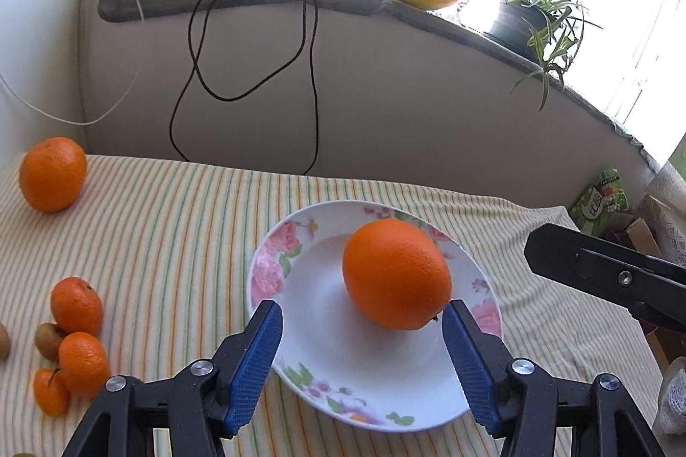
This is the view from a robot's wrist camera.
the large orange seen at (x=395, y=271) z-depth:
173 mm
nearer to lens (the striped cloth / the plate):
the plate
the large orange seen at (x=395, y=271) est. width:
71 mm
